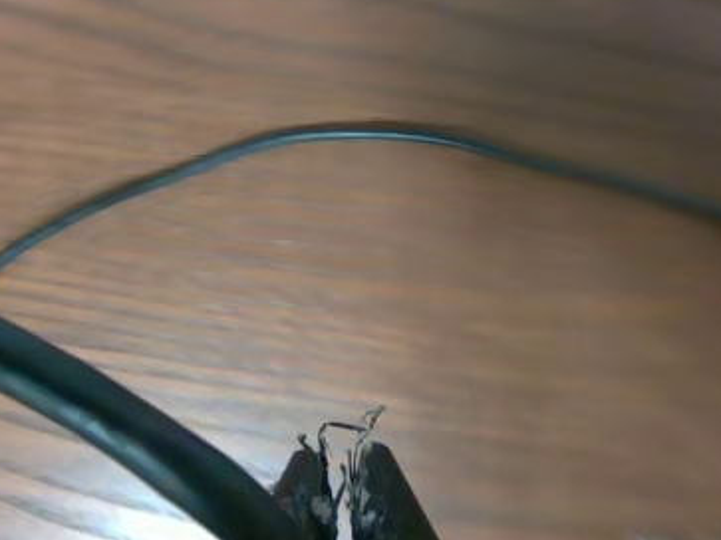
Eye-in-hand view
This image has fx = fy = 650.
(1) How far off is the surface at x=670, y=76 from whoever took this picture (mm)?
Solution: 237 mm, roughly.
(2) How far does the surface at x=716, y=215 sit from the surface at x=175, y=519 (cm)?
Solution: It's about 22.5 cm.
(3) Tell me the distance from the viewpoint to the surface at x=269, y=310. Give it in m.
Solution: I'd say 0.235 m.
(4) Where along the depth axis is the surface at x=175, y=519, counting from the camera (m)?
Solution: The camera is 0.233 m from the surface at x=175, y=519.
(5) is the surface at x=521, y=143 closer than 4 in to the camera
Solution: No.
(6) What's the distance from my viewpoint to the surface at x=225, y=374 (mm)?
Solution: About 234 mm.
